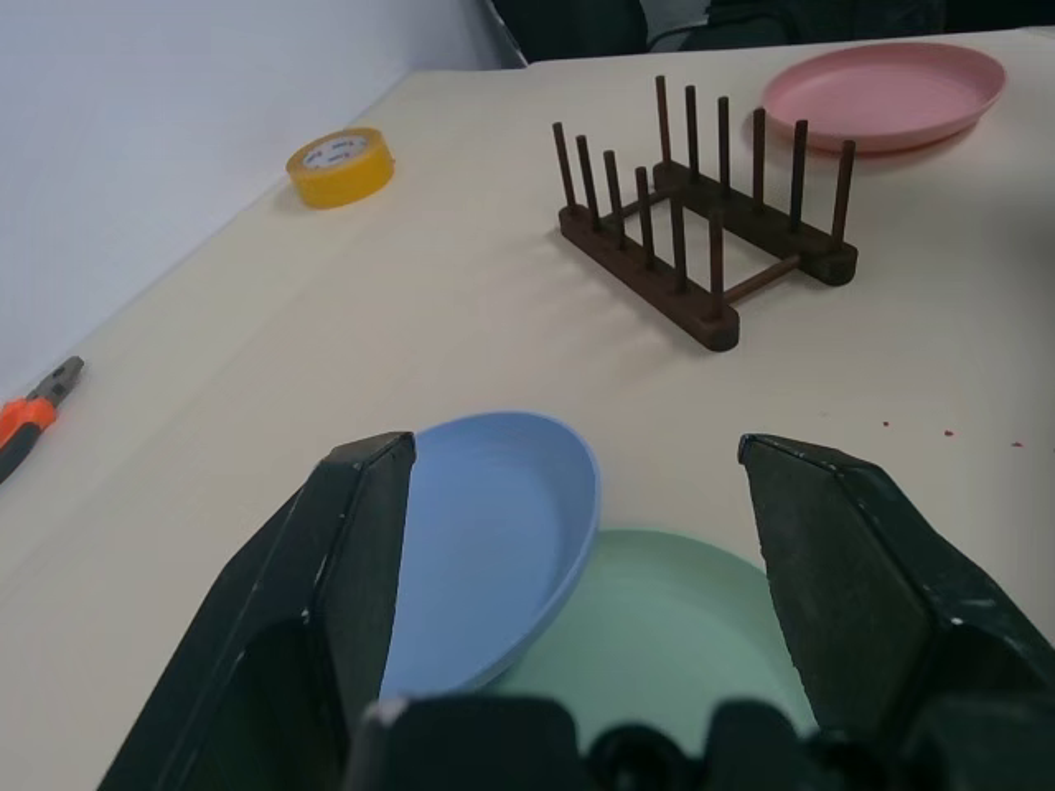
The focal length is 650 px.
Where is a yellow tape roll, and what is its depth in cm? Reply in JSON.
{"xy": [342, 165], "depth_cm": 65.6}
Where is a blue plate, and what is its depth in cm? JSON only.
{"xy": [503, 510], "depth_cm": 33.8}
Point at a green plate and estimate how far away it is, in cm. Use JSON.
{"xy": [665, 633], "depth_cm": 27.8}
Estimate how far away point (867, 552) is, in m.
0.069
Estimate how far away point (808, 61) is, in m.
0.601
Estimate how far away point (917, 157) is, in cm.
49.1
